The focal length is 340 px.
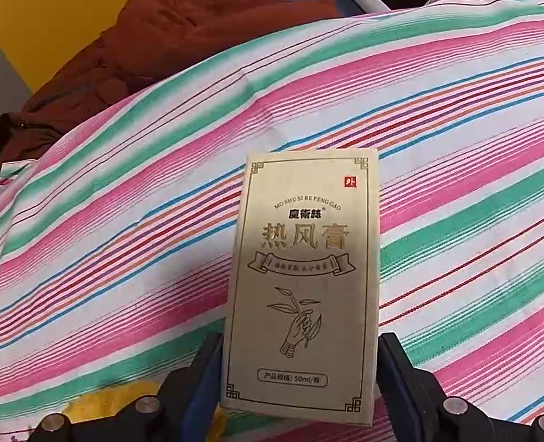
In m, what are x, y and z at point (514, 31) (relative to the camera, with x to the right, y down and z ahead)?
(0.187, -0.159, 0.185)

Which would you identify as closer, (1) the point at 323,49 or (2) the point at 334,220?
(2) the point at 334,220

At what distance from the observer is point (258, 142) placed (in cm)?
19.6

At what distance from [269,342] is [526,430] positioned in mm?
83

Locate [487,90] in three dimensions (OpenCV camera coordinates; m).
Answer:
(0.135, -0.087, 0.171)

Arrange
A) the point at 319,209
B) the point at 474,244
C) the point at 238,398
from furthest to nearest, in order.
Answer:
the point at 474,244, the point at 319,209, the point at 238,398

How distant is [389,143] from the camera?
174 mm

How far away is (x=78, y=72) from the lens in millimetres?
552

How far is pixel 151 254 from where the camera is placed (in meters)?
0.19

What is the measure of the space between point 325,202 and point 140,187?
14.3cm

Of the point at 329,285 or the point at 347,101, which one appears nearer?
the point at 329,285

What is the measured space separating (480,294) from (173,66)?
0.860 feet

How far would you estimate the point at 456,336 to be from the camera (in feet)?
0.42

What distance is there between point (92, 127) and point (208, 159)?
136 mm

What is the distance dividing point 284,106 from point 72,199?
0.17 meters

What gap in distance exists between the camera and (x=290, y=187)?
0.12 metres

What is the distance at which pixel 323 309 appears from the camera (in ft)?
0.34

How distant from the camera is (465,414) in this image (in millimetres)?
63

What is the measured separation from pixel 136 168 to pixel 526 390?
265 mm

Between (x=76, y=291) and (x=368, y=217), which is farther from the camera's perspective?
(x=76, y=291)

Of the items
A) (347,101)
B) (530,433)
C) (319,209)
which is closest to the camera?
(530,433)

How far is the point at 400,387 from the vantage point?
8.0cm

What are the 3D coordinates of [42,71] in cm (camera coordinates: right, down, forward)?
(-55.8, -37.1, 61.3)
